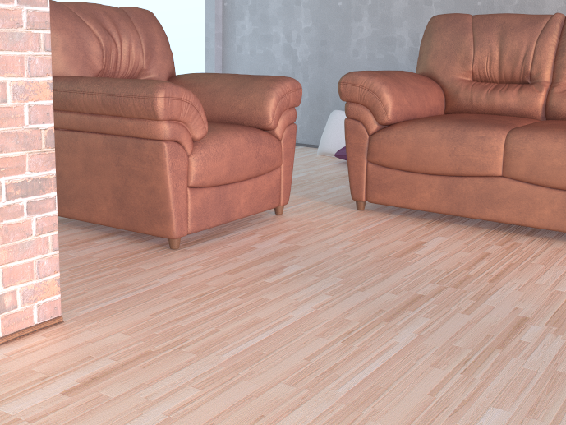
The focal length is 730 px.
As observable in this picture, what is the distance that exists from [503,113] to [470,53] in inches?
15.2

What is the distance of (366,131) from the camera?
3.34 meters

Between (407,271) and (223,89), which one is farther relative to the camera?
(223,89)

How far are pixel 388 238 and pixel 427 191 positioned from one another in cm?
38

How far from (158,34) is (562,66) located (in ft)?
6.38

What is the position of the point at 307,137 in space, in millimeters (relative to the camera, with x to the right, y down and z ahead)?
(190, -575, 5576)

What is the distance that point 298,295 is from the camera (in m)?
2.28

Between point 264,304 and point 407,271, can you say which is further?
point 407,271

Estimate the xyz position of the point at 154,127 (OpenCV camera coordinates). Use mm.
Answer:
(-453, -299, 2585)

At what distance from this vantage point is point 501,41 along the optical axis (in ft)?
11.9

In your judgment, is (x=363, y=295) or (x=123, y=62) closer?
(x=363, y=295)

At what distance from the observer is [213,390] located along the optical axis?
5.45 feet

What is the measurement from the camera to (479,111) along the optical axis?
11.8ft

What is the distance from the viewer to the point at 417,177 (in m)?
3.23

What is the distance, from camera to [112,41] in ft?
10.4

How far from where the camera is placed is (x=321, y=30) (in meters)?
5.34

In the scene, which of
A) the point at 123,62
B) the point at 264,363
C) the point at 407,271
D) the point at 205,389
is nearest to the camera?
the point at 205,389

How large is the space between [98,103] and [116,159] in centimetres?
22

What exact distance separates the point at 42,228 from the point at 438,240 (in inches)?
63.5

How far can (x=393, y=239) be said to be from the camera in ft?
9.67

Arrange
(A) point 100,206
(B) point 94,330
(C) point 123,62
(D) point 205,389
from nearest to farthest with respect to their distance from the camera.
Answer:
(D) point 205,389, (B) point 94,330, (A) point 100,206, (C) point 123,62

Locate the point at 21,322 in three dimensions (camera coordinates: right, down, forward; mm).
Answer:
(-673, 283, 1937)

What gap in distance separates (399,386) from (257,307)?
0.62m
